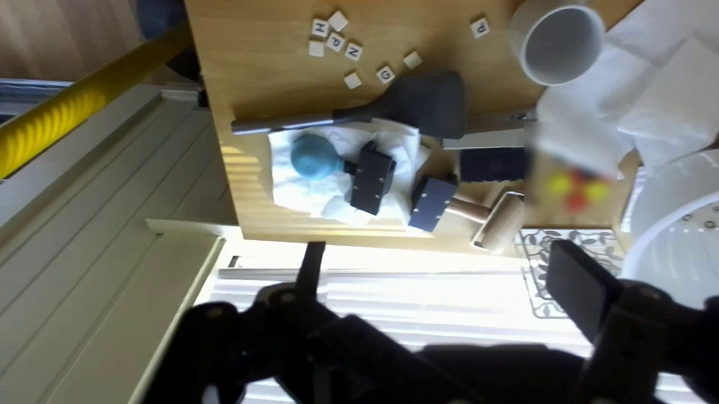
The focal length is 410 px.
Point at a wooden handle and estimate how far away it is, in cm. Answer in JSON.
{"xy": [475, 212], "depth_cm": 66.4}
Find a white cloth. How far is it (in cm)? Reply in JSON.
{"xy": [315, 197], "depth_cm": 66.0}
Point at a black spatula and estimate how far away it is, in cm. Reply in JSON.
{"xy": [423, 102], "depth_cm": 54.7}
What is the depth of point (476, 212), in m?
0.66
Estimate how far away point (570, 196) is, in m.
0.66
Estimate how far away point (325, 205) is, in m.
0.66
